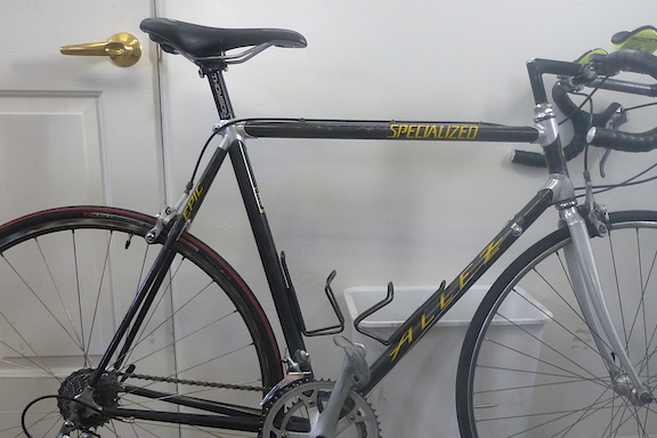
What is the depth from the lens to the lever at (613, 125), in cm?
140.3
